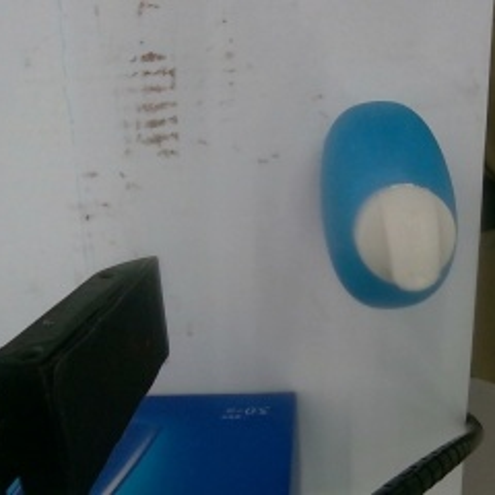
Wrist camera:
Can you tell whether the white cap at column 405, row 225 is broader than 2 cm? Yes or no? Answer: Yes.
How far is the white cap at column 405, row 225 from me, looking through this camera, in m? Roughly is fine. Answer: Approximately 0.14 m.
